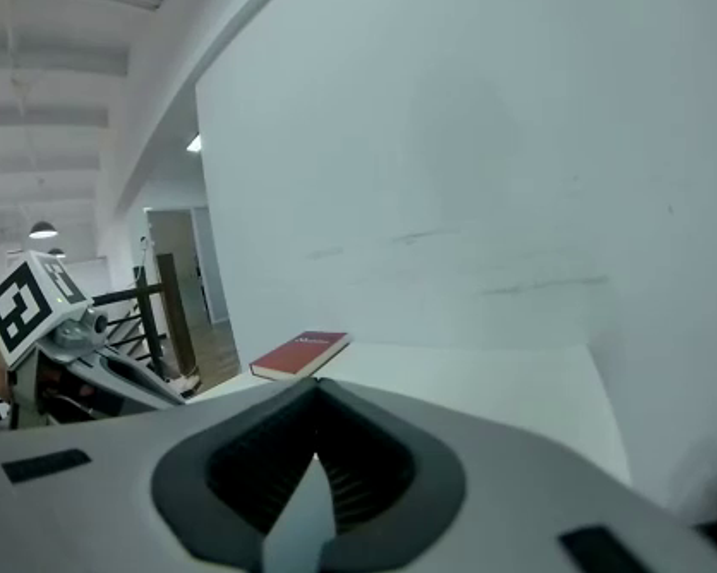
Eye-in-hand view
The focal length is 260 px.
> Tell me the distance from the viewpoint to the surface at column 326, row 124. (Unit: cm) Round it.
67 cm
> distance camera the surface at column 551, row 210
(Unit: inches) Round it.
18 in
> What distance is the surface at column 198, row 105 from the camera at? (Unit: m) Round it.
1.02 m
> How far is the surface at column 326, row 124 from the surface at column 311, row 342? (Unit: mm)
647 mm
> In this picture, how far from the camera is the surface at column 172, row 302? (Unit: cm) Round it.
193 cm
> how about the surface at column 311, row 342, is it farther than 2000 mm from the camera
No
